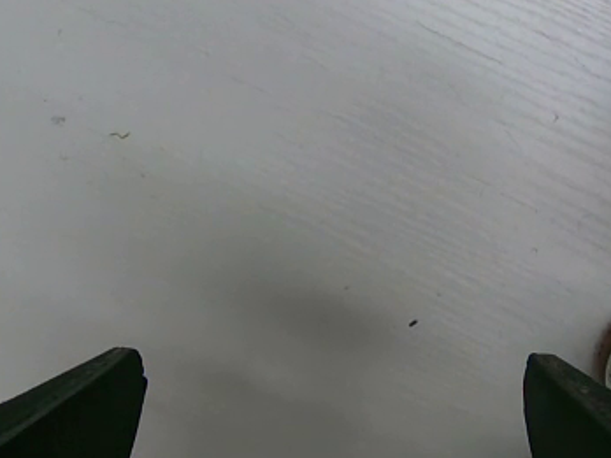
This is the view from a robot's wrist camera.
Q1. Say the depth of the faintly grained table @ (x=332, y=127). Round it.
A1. 26 cm

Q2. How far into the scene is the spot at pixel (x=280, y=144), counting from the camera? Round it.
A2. 27 cm

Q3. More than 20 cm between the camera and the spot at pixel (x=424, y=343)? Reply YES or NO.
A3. YES

